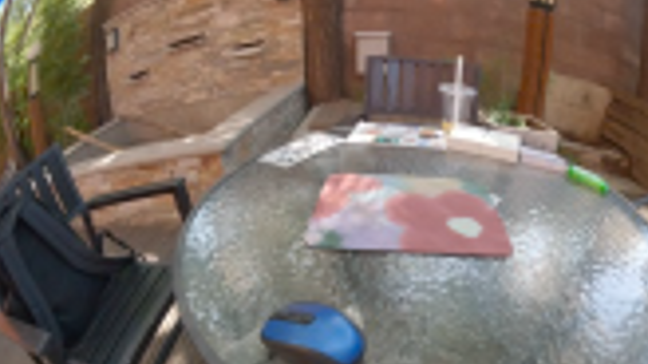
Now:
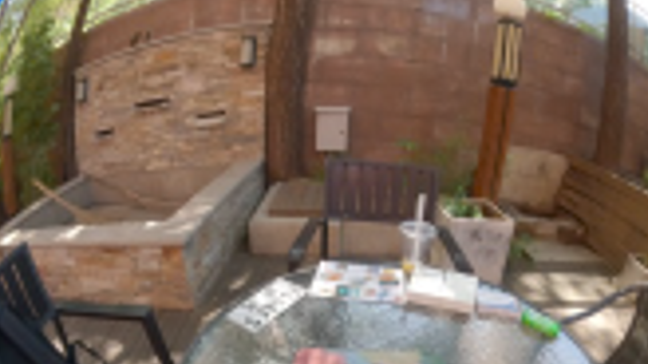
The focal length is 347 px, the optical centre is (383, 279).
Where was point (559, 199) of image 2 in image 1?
[604, 131]
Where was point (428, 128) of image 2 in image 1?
[470, 53]
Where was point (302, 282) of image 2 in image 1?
[339, 134]
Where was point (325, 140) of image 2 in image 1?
[366, 63]
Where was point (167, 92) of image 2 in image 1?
[202, 29]
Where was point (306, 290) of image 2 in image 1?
[343, 139]
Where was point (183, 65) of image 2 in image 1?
[217, 3]
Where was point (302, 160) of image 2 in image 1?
[343, 83]
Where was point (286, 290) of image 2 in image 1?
[322, 138]
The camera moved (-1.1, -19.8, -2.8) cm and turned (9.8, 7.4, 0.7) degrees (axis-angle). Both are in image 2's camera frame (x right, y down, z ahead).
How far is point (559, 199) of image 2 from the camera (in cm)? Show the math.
In image 1: (604, 131)
Lens distortion: too large to triangulate
Depth by eye ≈ 366.3 cm
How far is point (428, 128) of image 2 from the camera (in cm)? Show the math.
In image 1: (470, 53)
Lens distortion: too large to triangulate
Depth by eye ≈ 332.7 cm
